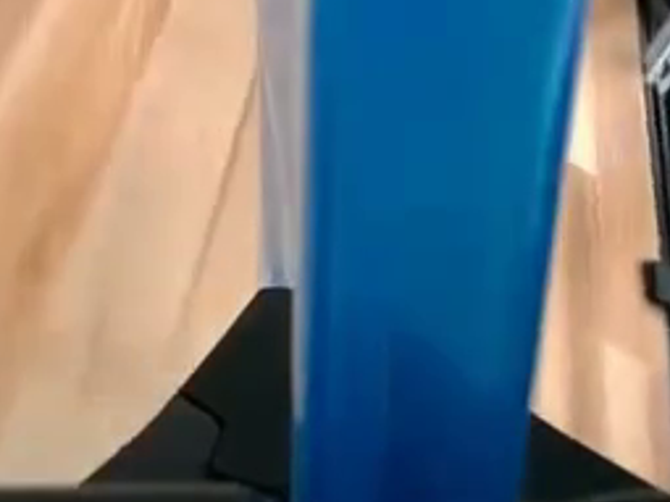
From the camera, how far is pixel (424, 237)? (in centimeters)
It's roughly 5.4 cm from the lens.
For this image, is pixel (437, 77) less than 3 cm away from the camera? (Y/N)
N
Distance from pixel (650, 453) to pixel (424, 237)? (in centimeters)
I get 40.9 cm.
